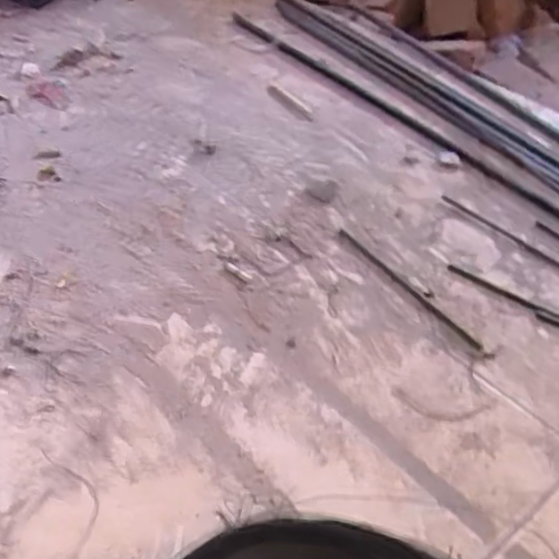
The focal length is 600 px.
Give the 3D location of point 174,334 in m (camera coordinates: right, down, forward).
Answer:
(-0.117, 0.062, 0.653)

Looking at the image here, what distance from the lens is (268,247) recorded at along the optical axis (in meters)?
0.756

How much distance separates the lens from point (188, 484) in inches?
20.97

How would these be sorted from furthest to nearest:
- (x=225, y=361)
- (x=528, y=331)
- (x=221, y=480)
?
(x=528, y=331)
(x=225, y=361)
(x=221, y=480)

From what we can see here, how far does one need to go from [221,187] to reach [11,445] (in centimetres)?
45.0

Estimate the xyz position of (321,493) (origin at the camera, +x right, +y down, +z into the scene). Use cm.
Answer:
(3.4, 19.1, 53.8)

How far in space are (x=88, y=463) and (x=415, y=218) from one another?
1.677 ft

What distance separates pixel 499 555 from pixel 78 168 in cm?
66.5

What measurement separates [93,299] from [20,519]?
26.6cm

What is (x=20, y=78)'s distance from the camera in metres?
0.947

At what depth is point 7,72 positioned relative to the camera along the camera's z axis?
957mm

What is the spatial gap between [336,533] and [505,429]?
22.6 cm

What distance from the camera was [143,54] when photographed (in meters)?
1.035

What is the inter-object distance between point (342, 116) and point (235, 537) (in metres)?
0.668

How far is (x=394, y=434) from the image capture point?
600 mm

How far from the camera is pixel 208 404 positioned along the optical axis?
23.47 inches

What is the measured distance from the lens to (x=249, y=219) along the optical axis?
78.8 cm

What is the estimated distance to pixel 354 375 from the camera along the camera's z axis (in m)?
0.644

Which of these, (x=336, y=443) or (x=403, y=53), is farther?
(x=403, y=53)

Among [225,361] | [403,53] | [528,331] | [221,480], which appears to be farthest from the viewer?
[403,53]

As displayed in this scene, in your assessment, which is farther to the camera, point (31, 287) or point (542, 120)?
point (542, 120)

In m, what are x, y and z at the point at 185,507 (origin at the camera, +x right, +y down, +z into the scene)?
(-0.084, 0.204, 0.516)

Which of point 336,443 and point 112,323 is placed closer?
point 336,443
